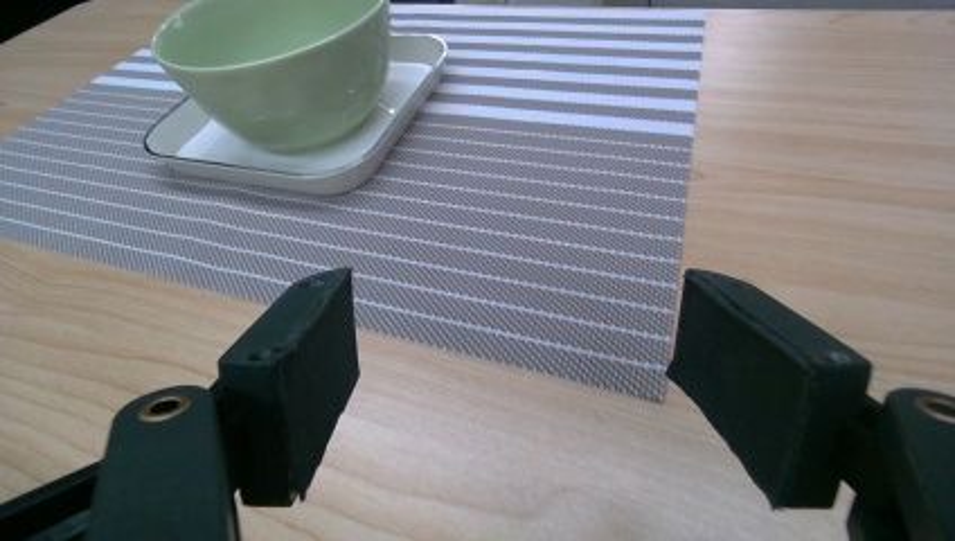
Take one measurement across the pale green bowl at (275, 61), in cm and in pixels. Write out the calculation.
Real span ≈ 10.2 cm
Opposite edges: (170, 75), (386, 75)
Apparent span = 386 - 170 = 216 px
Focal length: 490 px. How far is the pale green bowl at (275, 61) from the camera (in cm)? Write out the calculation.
Distance from the camera = focal length · real span / apparent span = 490 · 10.2 / 216 = 23.1 cm
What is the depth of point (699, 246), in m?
0.20
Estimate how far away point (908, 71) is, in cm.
26.5
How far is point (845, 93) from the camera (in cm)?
25.9
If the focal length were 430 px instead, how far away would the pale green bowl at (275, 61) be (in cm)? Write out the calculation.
Distance from the camera = focal length · real span / apparent span = 430 · 10.2 / 216 = 20.3 cm
